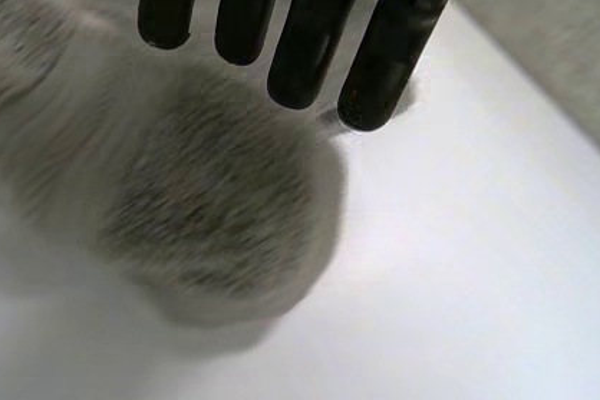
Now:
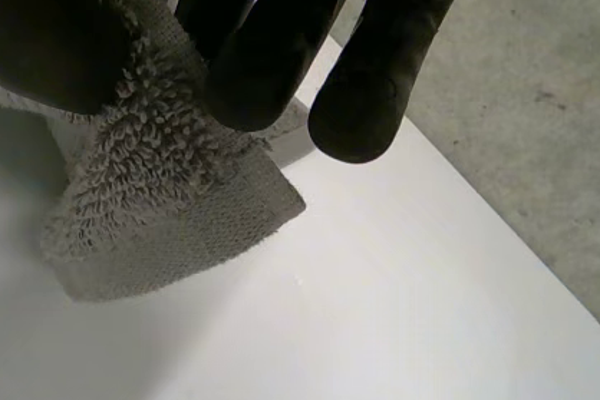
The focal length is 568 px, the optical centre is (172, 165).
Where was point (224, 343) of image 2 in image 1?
out of view
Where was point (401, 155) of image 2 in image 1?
out of view
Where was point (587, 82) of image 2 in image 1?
out of view
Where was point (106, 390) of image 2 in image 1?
out of view
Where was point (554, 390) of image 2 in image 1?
out of view
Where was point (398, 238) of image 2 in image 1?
out of view
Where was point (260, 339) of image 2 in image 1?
out of view
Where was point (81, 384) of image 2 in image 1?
out of view
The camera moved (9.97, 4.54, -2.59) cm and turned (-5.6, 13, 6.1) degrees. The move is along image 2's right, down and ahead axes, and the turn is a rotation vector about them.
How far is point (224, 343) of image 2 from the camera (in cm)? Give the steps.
In image 1: out of view, so can't triangulate
Estimated depth ≈ 25.0 cm
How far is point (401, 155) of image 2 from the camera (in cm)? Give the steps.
In image 1: out of view, so can't triangulate
Estimated depth ≈ 51.9 cm
